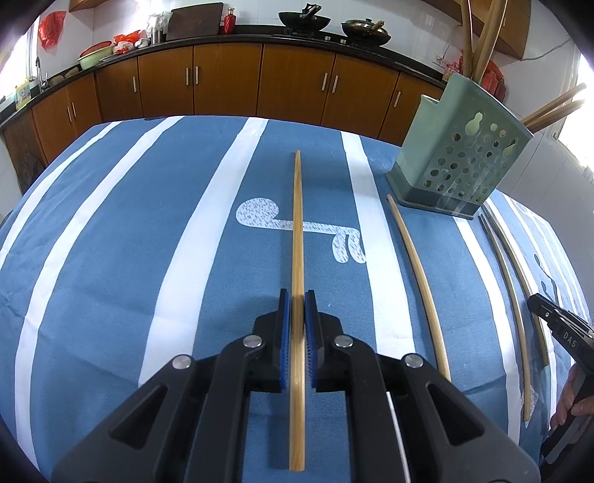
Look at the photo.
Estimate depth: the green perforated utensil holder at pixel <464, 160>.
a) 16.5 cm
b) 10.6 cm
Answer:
a) 16.5 cm
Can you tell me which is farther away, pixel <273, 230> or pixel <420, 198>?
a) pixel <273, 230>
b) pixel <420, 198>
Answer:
b) pixel <420, 198>
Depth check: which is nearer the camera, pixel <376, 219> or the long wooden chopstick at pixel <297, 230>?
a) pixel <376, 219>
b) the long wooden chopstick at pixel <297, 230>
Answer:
b) the long wooden chopstick at pixel <297, 230>
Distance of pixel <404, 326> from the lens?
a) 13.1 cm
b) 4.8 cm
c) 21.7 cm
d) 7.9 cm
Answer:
a) 13.1 cm
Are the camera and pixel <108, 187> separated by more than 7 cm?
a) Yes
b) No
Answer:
a) Yes
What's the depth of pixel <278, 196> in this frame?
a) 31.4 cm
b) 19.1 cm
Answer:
b) 19.1 cm
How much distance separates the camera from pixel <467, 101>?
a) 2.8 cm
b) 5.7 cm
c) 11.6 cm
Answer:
c) 11.6 cm
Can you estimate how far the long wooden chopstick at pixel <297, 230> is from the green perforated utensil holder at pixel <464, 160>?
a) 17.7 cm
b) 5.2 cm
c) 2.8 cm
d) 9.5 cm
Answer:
a) 17.7 cm
